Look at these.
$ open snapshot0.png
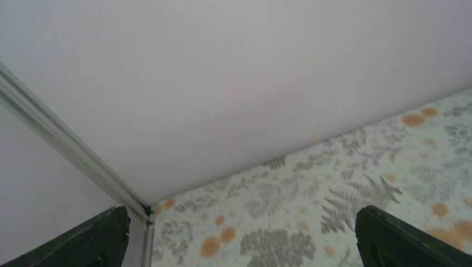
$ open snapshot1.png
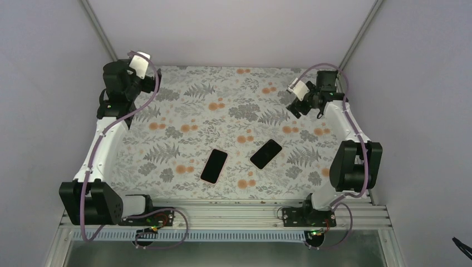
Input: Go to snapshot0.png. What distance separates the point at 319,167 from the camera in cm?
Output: 50.0 cm.
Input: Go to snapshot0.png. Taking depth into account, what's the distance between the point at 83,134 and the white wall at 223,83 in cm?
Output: 27.6 cm.
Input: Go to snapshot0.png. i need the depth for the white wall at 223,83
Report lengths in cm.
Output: 42.8 cm.
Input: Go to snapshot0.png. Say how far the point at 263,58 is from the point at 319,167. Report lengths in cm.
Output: 25.1 cm.
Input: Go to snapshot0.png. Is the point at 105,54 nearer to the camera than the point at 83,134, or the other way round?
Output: The point at 105,54.
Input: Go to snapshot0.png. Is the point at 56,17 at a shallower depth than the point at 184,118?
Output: Yes.
